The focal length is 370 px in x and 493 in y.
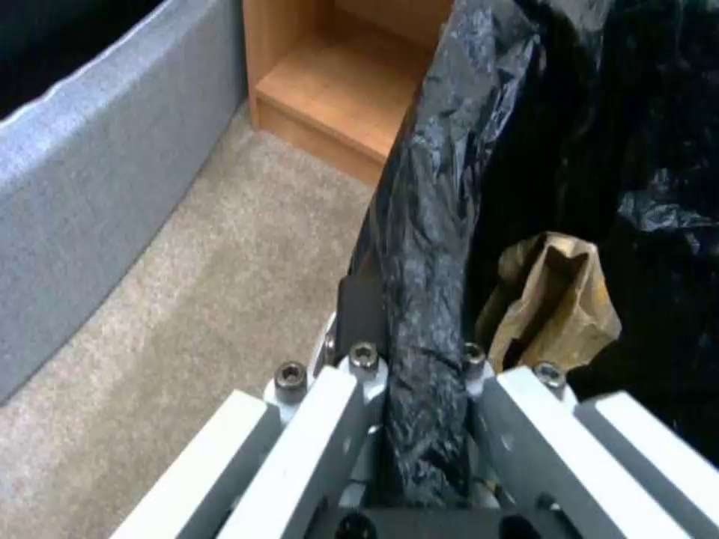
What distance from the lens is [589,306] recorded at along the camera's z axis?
0.207 meters

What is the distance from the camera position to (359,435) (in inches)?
3.39

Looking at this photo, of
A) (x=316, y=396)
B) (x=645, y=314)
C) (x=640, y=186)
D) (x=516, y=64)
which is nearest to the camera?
(x=316, y=396)

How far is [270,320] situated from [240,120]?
1.059ft

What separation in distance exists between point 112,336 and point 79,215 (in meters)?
0.119

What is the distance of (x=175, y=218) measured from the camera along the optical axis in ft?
1.793

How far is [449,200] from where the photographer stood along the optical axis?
106 millimetres

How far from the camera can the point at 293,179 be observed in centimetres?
62.2

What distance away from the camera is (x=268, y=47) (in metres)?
0.616

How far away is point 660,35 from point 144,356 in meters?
0.509

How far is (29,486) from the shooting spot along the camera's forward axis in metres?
0.363

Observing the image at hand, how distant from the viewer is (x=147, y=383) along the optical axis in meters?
0.429

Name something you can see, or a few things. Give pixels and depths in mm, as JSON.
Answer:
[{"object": "brown-gold snack wrapper", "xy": [555, 299], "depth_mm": 213}, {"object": "wrinkly black plastic bag", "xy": [426, 225], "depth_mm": 104}]

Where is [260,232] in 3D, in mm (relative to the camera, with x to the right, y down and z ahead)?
(-152, -39, 558)

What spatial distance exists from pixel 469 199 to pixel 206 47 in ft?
1.752

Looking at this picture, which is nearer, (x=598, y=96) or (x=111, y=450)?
(x=598, y=96)

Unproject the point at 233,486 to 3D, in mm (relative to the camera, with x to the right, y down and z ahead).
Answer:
(-24, 31, 69)
